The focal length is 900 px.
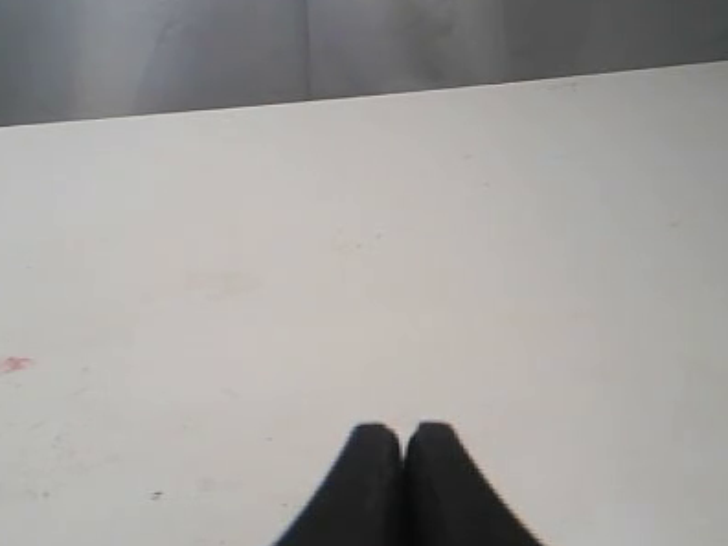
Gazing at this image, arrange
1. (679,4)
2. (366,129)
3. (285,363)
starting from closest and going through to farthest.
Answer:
(285,363)
(366,129)
(679,4)

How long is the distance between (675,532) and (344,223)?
0.876 ft

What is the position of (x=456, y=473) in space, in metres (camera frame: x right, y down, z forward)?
(0.010, 0.022, 0.100)

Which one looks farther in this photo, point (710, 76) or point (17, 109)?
point (17, 109)

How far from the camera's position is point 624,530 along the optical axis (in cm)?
33.0

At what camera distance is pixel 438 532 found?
0.285 ft

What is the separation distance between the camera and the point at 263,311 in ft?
1.512

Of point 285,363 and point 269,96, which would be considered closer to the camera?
point 285,363

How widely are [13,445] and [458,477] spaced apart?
0.339 meters

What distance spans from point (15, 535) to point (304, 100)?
57.0 centimetres

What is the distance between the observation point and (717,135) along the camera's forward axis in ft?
1.908

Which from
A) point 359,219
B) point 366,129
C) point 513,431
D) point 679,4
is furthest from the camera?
point 679,4

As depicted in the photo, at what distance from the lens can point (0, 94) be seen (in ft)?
2.889

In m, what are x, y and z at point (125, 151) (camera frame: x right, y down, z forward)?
(-0.163, -0.083, 0.629)

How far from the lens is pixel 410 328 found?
0.440 metres

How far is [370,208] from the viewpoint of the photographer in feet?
1.773

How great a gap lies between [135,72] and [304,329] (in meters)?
0.497

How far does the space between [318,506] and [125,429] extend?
1.061ft

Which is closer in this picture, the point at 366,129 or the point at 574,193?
the point at 574,193

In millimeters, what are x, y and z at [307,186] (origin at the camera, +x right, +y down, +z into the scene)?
(-35, -54, 568)

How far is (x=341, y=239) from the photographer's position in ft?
1.685

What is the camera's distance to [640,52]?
0.863m

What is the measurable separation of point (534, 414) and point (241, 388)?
0.132 m
